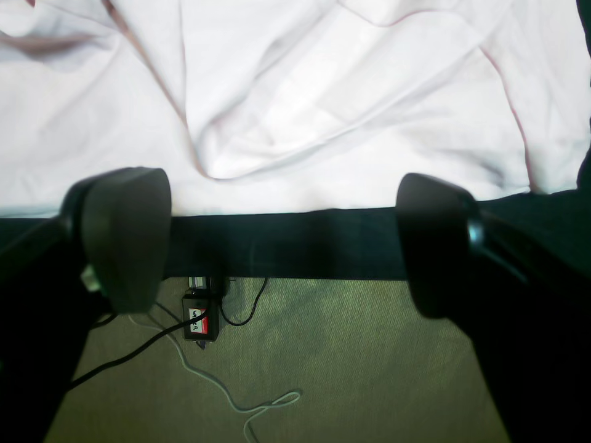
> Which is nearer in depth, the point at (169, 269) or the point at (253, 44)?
The point at (253, 44)
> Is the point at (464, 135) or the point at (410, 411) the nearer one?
The point at (464, 135)
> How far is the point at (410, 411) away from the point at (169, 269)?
104.0 centimetres
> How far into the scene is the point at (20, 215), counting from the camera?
18.6 centimetres
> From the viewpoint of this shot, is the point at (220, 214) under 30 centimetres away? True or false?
True
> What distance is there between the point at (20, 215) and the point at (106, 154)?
6.4 centimetres
